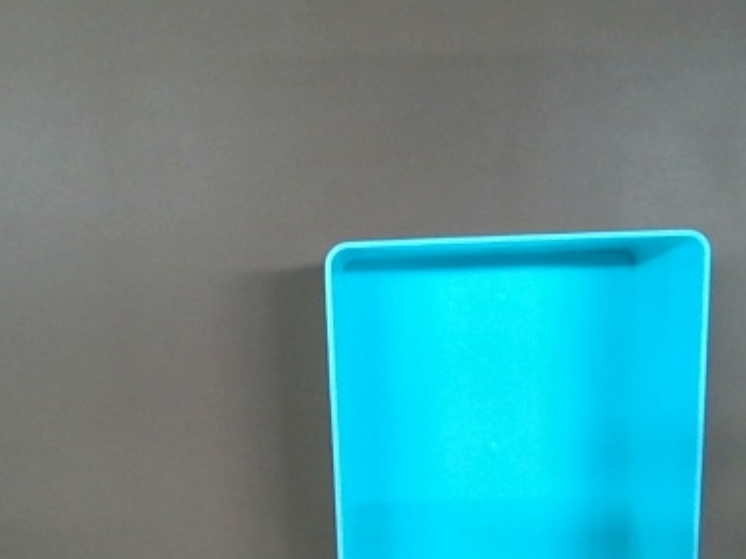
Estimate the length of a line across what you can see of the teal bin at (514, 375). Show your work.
Real size ≈ 26.2 cm
Edge pixels: (336, 477), (699, 465)
Size in the image = √((699 - 336)² + (477 - 465)²) = 363 px
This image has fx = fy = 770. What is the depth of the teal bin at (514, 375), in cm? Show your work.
Depth = focal length × real size / size in the image = 770 × 26.2 / 363 = 55.6 cm
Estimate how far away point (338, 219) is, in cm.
56.9
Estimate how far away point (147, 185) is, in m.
0.565
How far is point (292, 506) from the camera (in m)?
0.608
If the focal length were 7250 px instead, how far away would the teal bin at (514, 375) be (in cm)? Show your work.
Depth = focal length × real size / size in the image = 7250 × 26.2 / 363 = 523.3 cm
